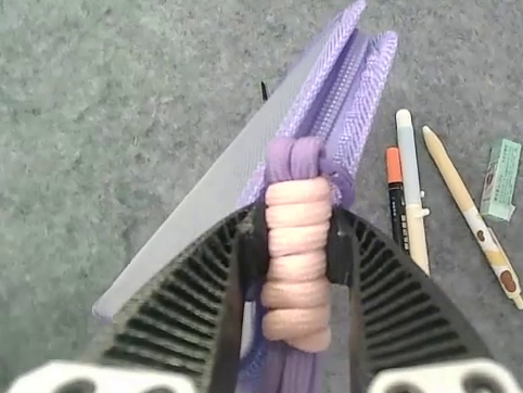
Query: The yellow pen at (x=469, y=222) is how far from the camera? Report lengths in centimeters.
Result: 34.8 centimeters
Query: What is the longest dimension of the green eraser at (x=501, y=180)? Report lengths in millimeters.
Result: 60 millimeters
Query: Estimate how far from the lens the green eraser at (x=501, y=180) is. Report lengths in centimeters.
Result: 34.9 centimeters
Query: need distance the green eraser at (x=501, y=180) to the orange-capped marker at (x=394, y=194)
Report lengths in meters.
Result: 0.078 meters
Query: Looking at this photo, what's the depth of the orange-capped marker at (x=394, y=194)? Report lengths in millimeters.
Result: 341 millimeters
